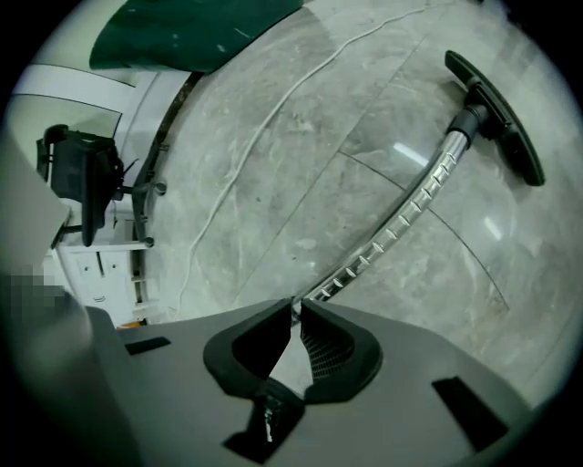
- Tell me if pixel (x=205, y=194) is beyond 64cm from the camera.
1. Yes 2. No
- 2
- How far is the wand at (x=401, y=219) from me, looking through this camera?
1. 5.9cm 2. 14.4cm 3. 9.2cm
- 2
- What distance is pixel (x=337, y=207) from the camera at?
1. 18.4cm 2. 11.9cm
- 1
- Length of the straight line joining the wand at (x=401, y=219) and pixel (x=337, y=207)?
1. 8.4cm 2. 4.7cm
- 1
- Camera-to-pixel (x=260, y=172) range?
1. 24.8cm 2. 12.6cm
- 1
- How far back from the lens is pixel (x=411, y=257)?
1. 3.2cm 2. 6.6cm 3. 28.5cm 4. 13.7cm
- 4
